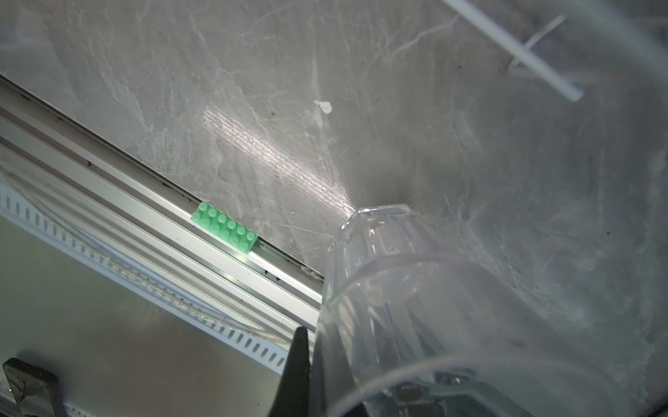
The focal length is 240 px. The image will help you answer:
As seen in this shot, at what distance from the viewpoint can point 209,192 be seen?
207mm

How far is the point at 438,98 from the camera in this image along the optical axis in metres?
0.16

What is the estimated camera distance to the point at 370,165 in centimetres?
18.1

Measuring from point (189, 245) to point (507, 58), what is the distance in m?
0.29

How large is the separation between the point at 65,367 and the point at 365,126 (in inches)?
21.38

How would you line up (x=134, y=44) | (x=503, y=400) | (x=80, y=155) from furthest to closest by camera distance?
(x=80, y=155) → (x=503, y=400) → (x=134, y=44)

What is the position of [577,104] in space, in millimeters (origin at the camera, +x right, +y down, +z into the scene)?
(149, -60, 152)

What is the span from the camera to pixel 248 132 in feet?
0.60

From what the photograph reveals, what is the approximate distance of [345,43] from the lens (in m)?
0.15

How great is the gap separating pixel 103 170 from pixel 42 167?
70 millimetres

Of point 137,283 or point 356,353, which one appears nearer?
point 356,353

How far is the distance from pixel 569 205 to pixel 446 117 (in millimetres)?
107

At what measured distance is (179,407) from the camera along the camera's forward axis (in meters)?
0.35

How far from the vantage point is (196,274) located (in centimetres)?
24.6

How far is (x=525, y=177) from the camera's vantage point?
0.565ft

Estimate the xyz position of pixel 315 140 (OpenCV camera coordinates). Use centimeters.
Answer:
(-1.4, -4.8, 17.8)

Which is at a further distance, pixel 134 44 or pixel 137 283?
pixel 137 283

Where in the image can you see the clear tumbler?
(396, 291)
